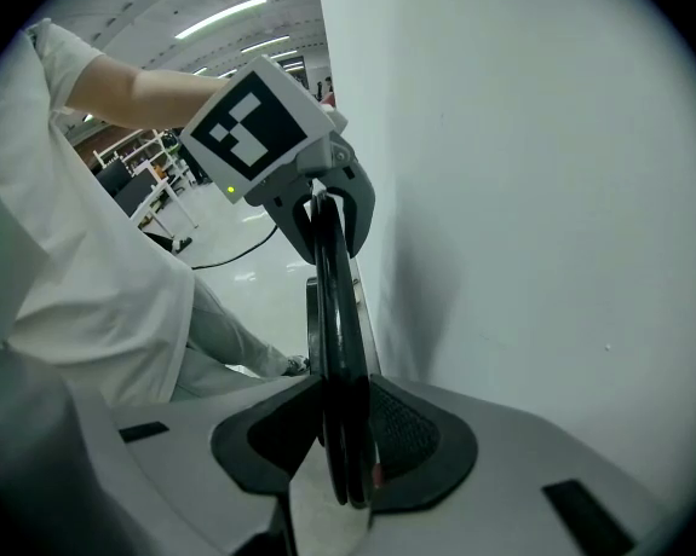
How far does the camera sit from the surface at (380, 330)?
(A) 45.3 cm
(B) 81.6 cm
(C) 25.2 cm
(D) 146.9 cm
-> B
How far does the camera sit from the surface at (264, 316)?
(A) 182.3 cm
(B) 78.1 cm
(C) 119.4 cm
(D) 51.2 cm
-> C
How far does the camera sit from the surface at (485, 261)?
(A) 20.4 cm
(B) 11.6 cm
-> B
